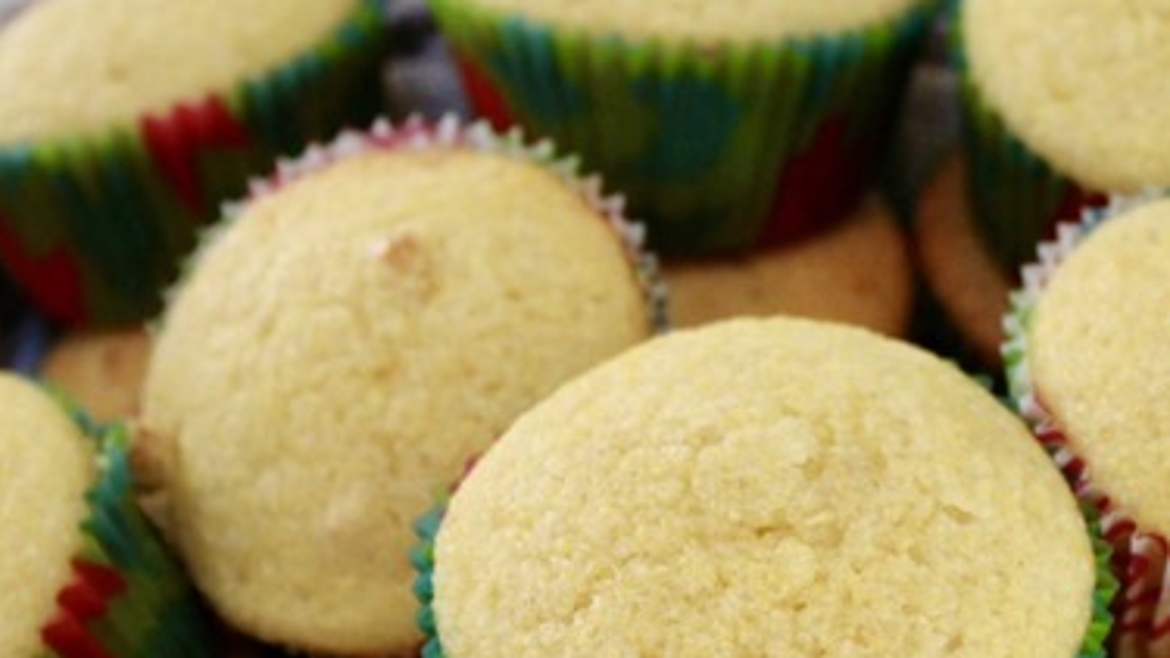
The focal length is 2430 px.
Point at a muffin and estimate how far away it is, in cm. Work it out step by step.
Position in the image: (762, 619)
Opposite edges: (425, 612), (1106, 625)
Apparent size = sqrt((1106 - 425)**2 + (625 - 612)**2) = 681 px
Physical size ~ 6.9 cm
Distance from the camera = focal length * physical size / apparent size = 2430 * 6.9 / 681 = 24.6 cm
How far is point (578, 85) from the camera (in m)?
0.33
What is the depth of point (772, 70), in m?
0.32
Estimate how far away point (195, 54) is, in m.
0.34
